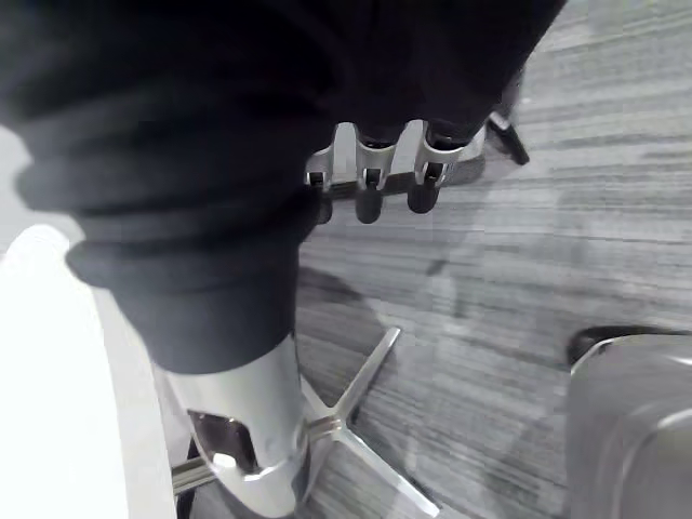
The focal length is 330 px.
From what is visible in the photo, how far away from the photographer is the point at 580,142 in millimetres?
519

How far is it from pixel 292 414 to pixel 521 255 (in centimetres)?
59.0

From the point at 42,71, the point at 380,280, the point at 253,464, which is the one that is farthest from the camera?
the point at 380,280

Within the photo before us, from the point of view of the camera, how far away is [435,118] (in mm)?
79

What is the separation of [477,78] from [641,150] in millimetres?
602

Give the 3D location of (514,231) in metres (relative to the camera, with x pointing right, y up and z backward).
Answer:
(0.307, 0.072, -0.565)

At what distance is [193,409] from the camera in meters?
0.056

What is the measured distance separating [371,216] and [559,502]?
1.829 feet

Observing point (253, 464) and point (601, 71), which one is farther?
point (601, 71)

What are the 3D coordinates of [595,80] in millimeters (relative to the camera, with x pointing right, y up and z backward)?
(414, 309, -515)

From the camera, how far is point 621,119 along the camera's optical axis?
49.0cm

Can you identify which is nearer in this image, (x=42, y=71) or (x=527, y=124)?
(x=42, y=71)

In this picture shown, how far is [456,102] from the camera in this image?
0.073 m

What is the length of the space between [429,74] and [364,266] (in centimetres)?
68.8

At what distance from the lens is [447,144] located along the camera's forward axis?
0.119m

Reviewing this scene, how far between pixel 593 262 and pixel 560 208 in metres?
0.098

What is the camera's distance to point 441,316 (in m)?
0.624

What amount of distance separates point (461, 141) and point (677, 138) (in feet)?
1.866

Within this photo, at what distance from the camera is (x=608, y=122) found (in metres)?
0.500

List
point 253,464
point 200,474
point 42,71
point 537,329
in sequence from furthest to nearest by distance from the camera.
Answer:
point 537,329 → point 200,474 → point 253,464 → point 42,71

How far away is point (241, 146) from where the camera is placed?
0.043 m

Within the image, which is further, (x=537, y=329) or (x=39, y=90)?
(x=537, y=329)

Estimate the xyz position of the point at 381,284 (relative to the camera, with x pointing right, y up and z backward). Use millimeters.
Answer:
(97, -25, -714)
